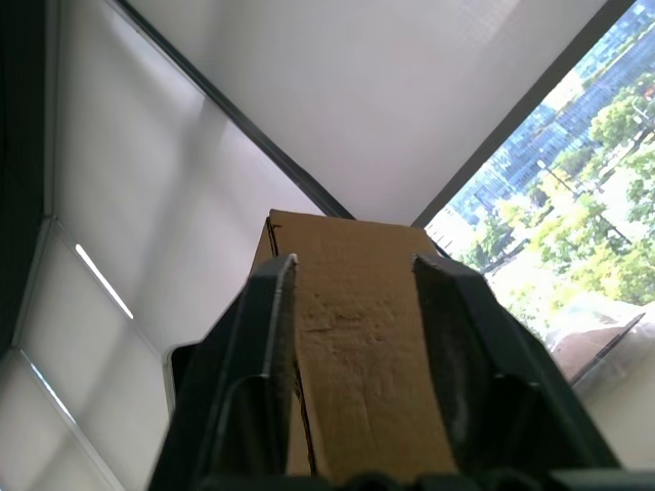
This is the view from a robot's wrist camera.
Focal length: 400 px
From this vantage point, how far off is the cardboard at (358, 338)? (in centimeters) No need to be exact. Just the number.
11
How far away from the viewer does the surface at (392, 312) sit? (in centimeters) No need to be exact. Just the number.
12
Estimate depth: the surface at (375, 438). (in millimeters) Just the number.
92
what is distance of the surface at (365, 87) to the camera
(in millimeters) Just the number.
836
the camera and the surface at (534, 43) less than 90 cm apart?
Yes.
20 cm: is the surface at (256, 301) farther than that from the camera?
No.
